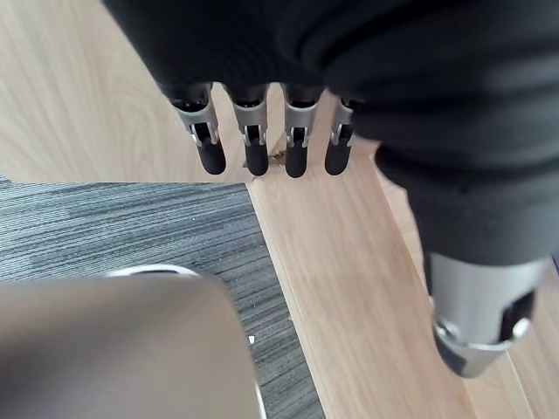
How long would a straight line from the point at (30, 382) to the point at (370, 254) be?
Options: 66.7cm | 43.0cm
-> 66.7cm
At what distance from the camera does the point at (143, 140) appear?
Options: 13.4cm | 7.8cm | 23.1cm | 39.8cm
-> 39.8cm
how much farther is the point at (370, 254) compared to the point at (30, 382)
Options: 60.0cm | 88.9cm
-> 60.0cm
